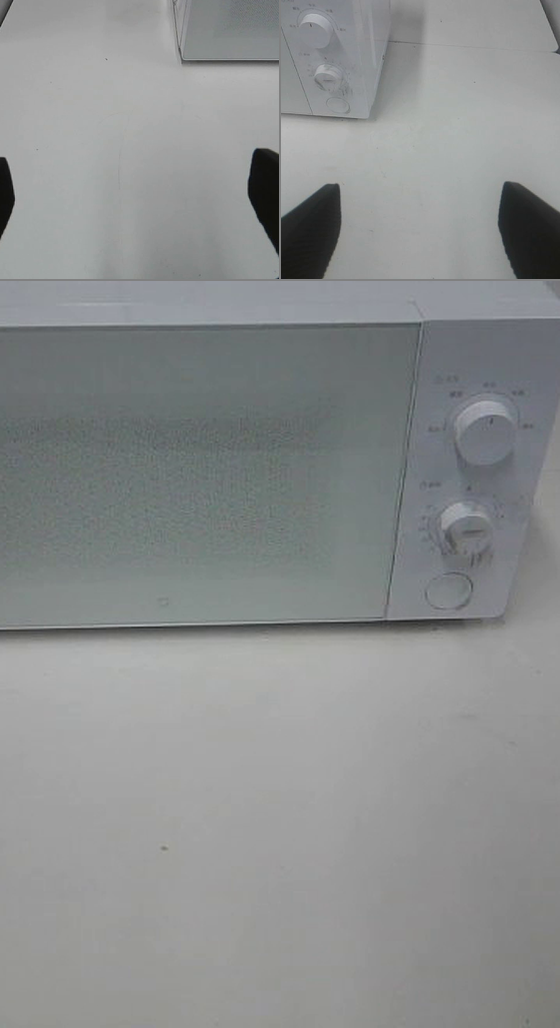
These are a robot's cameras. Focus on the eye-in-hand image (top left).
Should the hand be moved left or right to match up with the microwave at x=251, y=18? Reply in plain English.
To bring the tool in line with the microwave at x=251, y=18, nudge it right.
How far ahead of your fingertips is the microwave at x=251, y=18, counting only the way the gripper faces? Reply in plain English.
Ignoring sideways offset, the microwave at x=251, y=18 is ahead of the fingertips along the approach axis by 373 mm.
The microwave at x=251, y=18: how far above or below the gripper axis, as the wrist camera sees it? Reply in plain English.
Relative to where the jaws point in the wrist view, the microwave at x=251, y=18 is 46 mm up.
